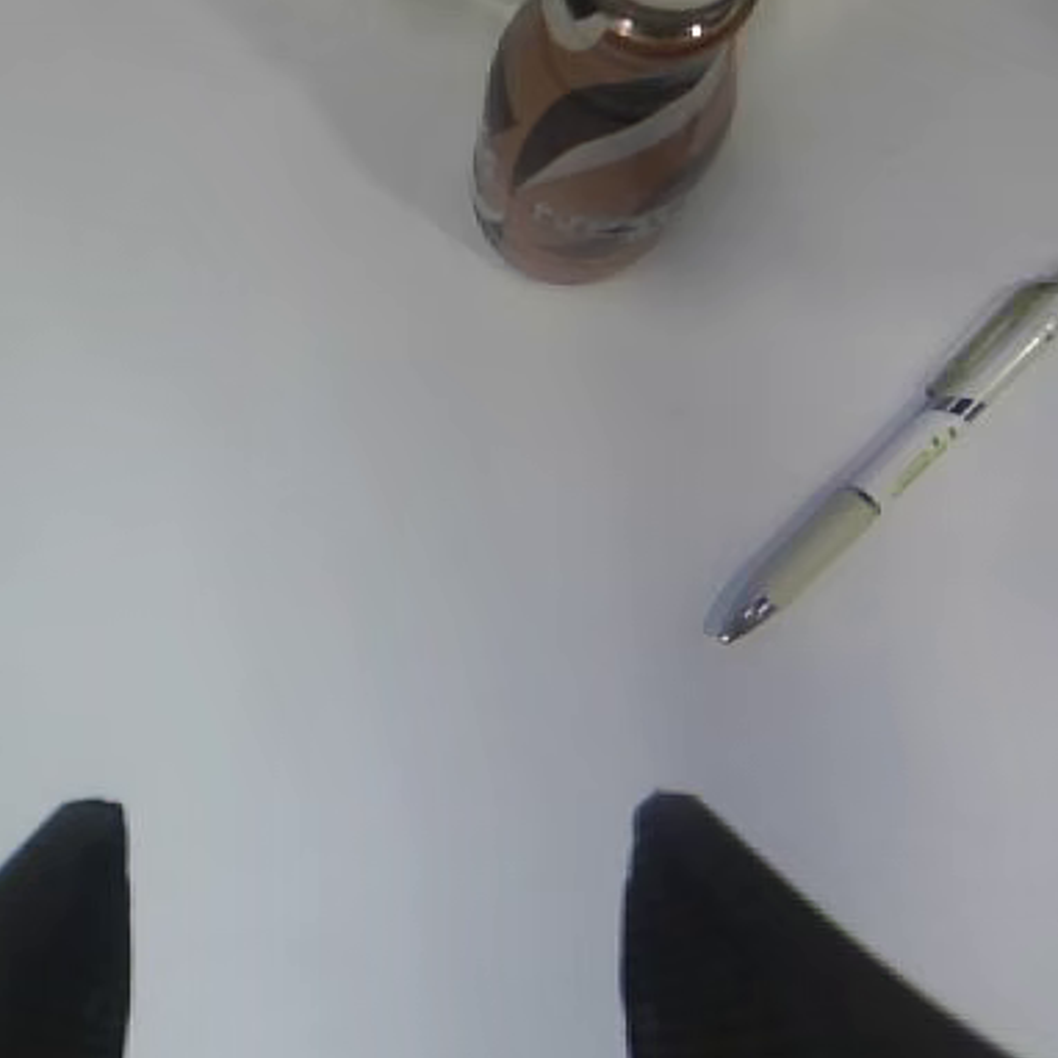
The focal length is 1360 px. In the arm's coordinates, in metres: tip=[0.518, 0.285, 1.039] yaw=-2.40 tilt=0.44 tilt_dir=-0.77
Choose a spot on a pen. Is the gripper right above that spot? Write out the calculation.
Pen: pixel (1042, 306)
Going straight down, the gripper lands at: (391, 720)
Error right in the image ≈ 0.177 m
Error up in the image ≈ 0.115 m
Image right, in the arm's axes = (cos(yaw), sin(yaw)) = (cos(-2.40), sin(-2.40)) = (-0.737, -0.675)
Image up, in the arm's axes = (-sin(yaw), cos(yaw)) = (0.675, -0.737)
Move = error right × image right + error up × image up = 0.177 × (-0.737, -0.675) + 0.115 × (0.675, -0.737) = (-0.053, -0.204) m
Target = tip + move = (0.518, 0.285) + (-0.053, -0.204) = (0.465, 0.081) m
Length of the move = √((-0.053)² + (-0.204)²) = 0.211 m
Lined up (within 0.02 m)? 0.211 ≥ 0.02, so no
